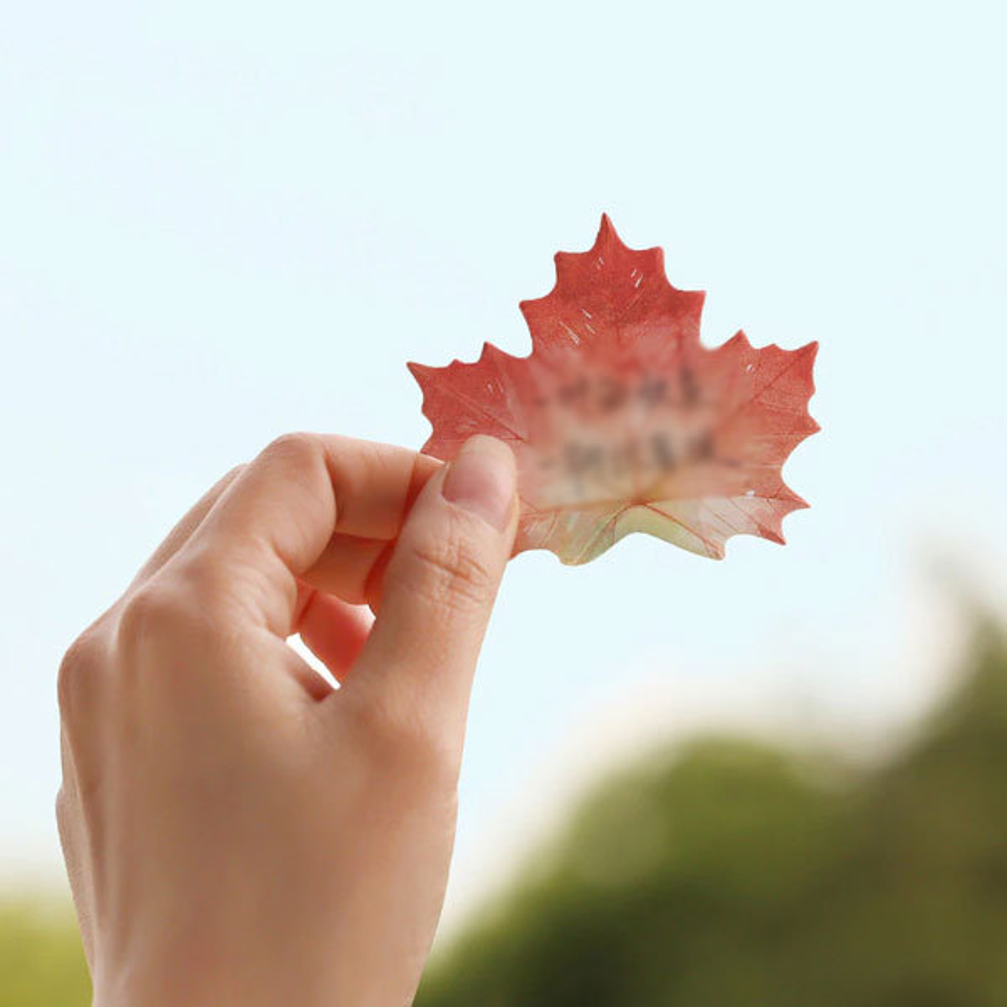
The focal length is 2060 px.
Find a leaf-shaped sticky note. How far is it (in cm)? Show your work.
Pixel: (631, 412)
Edges: (410, 365), (789, 452)
Apparent size = sqrt((789 - 410)**2 + (452 - 365)**2) = 389 px
True size ~ 7.6 cm
Depth = focal length * true size / apparent size = 2060 * 7.6 / 389 = 40.2 cm
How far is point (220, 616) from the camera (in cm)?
33.1
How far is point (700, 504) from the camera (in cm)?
40.5
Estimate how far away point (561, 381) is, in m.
0.40
